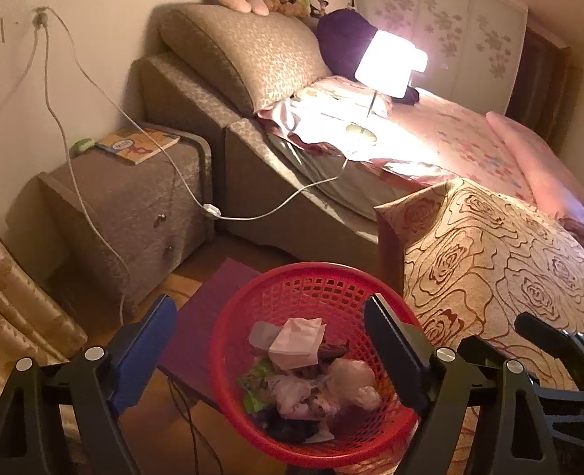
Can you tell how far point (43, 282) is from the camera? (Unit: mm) Point (43, 282) sits about 670mm away.
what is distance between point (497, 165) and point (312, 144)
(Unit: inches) That's roughly 33.7in.
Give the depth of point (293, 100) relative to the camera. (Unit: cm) Depth: 93.6cm.
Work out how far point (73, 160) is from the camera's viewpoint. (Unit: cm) Estimated at 62.7cm.
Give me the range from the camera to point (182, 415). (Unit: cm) About 58.8cm from the camera.
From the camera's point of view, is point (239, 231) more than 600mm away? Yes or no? yes
